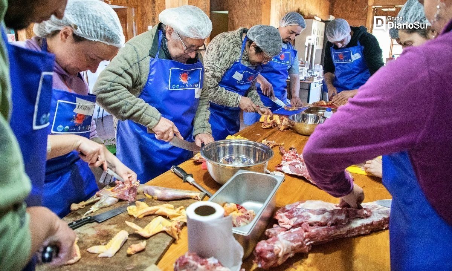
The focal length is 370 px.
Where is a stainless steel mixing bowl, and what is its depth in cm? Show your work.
Pixel: (235, 157)
Opposite edges: (206, 160), (273, 153)
Span in pixels = sqrt((273 - 206)**2 + (160 - 153)**2) = 67 px
Real span ~ 29.3 cm
Depth = focal length * real span / span in pixels = 370 * 29.3 / 67 = 161.8 cm
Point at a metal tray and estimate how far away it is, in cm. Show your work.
Pixel: (250, 199)
Opposite edges: (248, 255), (251, 171)
Span in pixels = sqrt((251 - 248)**2 + (255 - 171)**2) = 84 px
Real span ~ 28.2 cm
Depth = focal length * real span / span in pixels = 370 * 28.2 / 84 = 124.2 cm
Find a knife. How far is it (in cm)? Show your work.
Pixel: (101, 216)
Opposite edges: (69, 227), (145, 199)
Span in pixels = sqrt((145 - 69)**2 + (227 - 199)**2) = 81 px
Real span ~ 25.0 cm
Depth = focal length * real span / span in pixels = 370 * 25.0 / 81 = 114.2 cm
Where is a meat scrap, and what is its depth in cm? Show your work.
Pixel: (317, 228)
Opposite edges: (255, 249), (389, 208)
Span in pixels = sqrt((389 - 255)**2 + (249 - 208)**2) = 140 px
Real span ~ 42.6 cm
Depth = focal length * real span / span in pixels = 370 * 42.6 / 140 = 112.6 cm
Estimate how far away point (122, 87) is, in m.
1.650
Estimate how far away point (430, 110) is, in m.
0.693
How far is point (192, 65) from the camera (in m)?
1.868
